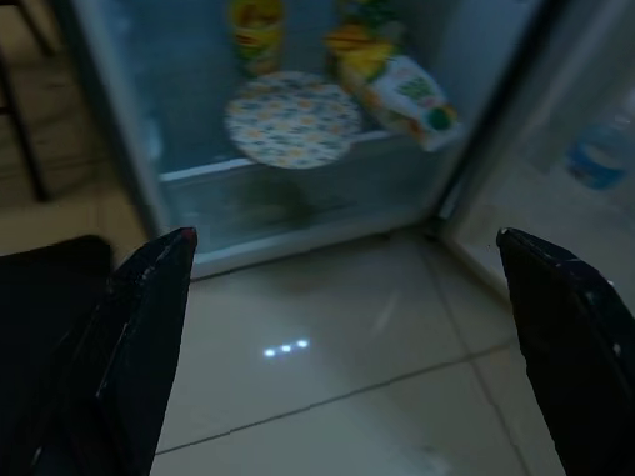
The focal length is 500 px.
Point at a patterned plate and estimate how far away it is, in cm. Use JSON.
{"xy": [289, 119], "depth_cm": 57.0}
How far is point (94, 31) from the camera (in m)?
0.34
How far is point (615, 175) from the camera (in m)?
0.41
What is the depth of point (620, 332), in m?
0.07
